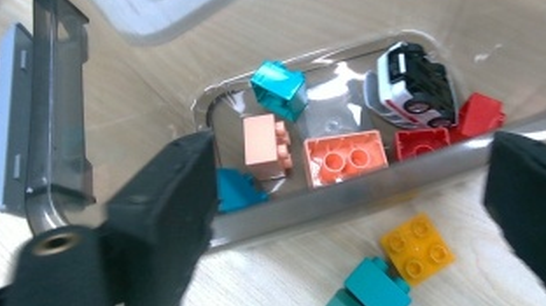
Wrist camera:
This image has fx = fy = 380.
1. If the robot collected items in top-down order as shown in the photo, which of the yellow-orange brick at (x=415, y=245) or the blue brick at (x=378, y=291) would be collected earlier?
the yellow-orange brick
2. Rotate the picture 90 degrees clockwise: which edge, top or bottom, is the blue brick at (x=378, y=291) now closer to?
bottom
